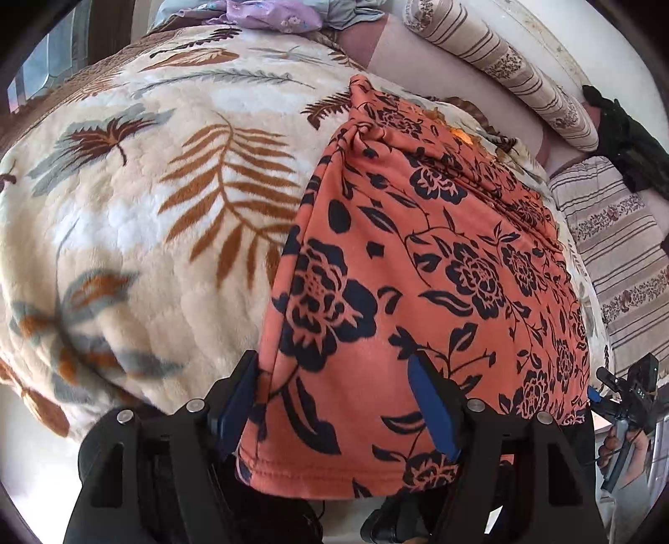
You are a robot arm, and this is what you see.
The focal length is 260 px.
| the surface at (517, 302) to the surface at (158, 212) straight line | 11.4 inches. |
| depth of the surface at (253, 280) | 4.9 inches. |
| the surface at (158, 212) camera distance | 4.6 inches. |
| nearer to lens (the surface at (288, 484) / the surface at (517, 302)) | The surface at (288, 484). |
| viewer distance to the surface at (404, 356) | 5.2 inches. |
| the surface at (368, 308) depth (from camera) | 5.4 inches. |
